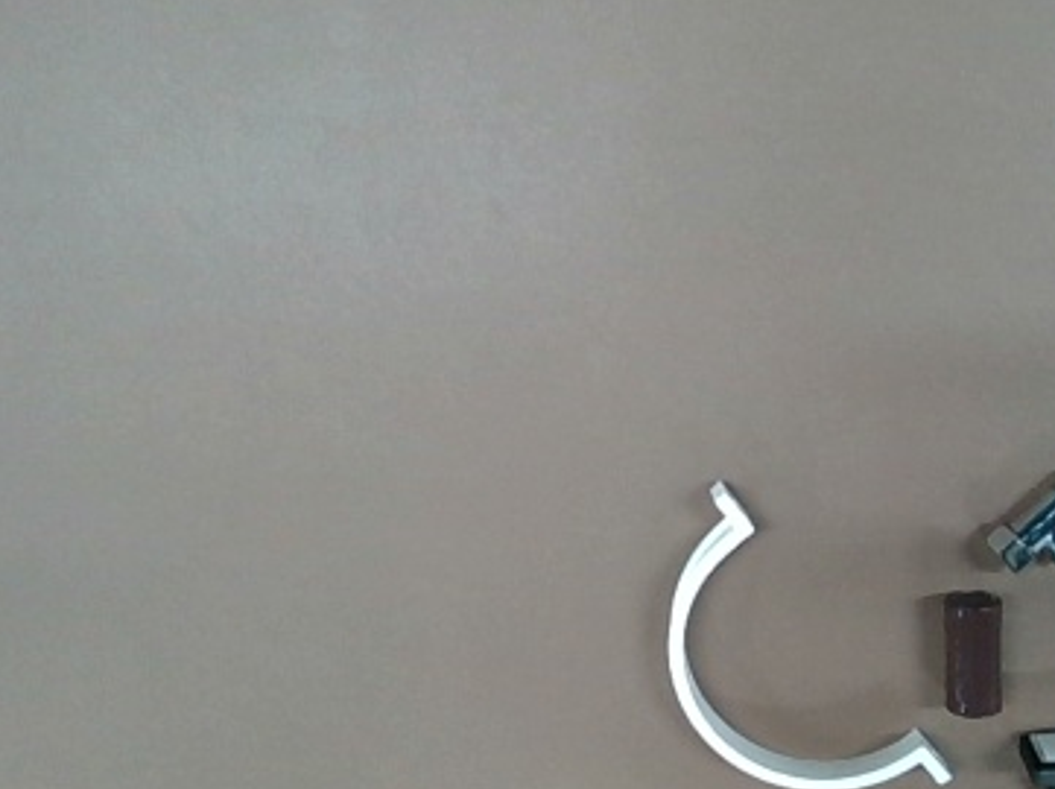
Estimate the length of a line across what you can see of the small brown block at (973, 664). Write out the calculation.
True size ≈ 6.7 cm
Edge pixels: (973, 591), (973, 717)
Apparent size = 717 − 591 = 126 px
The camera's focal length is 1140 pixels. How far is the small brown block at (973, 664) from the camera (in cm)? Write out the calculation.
Depth = focal length × true size ÷ apparent size = 1140 × 6.7 ÷ 126 = 60.6 cm
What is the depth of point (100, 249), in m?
0.573
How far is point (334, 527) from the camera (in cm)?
60.3
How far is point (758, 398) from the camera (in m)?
0.584
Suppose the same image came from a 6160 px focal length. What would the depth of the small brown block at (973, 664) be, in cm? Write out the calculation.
Depth = focal length × true size ÷ apparent size = 6160 × 6.7 ÷ 126 = 327.6 cm
